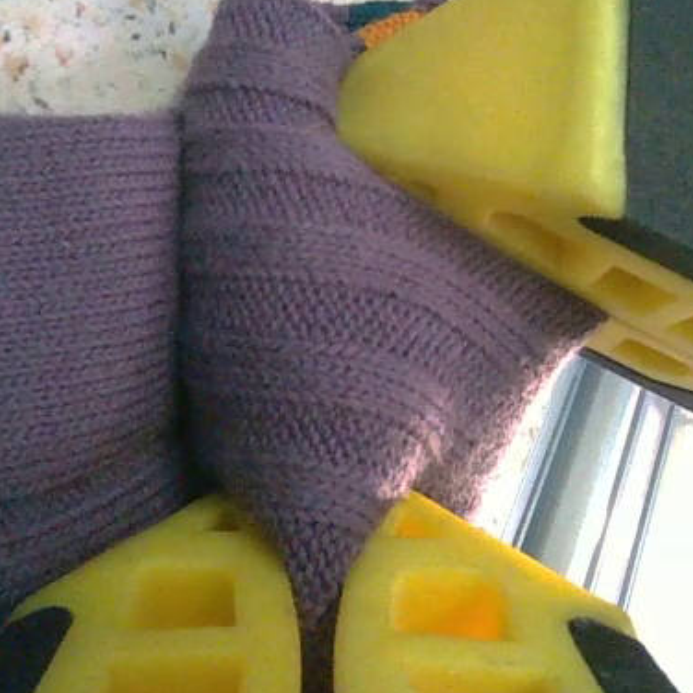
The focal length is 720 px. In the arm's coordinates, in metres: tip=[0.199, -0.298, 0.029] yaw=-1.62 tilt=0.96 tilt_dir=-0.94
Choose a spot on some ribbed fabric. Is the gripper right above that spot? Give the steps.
Ribbed fabric: pixel (365, 351)
Going straight down, the gripper lands at: (207, 506)
Gap right in the image ≈ -0.011 m, after correcting for the viewing angle (in raw pixels, the point is right of the landing spot)
Gap up in the image ≈ 0.024 m
Image right, in the arm's axes = (cos(yaw), sin(yaw)) = (cos(-1.62), sin(-1.62)) = (-0.049, -0.999)
Image up, in the arm's axes = (-sin(yaw), cos(yaw)) = (0.999, -0.049)
Move = gap right · image right + gap up · image up = -0.011 · (-0.049, -0.999) + 0.024 · (0.999, -0.049) = (0.025, 0.010) m
Goal = tip + move = (0.199, -0.298) + (0.025, 0.010) = (0.224, -0.288) m
Distance to move = √(0.025² + 0.010²) = 0.027 m
Lined up (within 0.02 m)? 0.027 ≥ 0.02, so no
